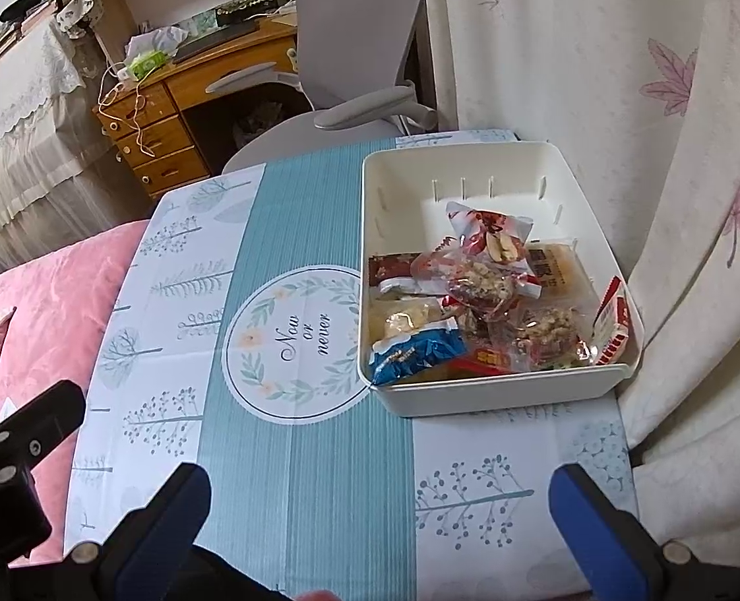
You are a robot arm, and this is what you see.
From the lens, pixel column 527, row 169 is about 484 mm away.
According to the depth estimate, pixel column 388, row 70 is 825 mm from the camera.
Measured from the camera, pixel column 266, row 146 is 1080 mm away.
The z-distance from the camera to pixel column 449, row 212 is 408 mm.
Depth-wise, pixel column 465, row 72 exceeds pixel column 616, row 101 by 324 mm.
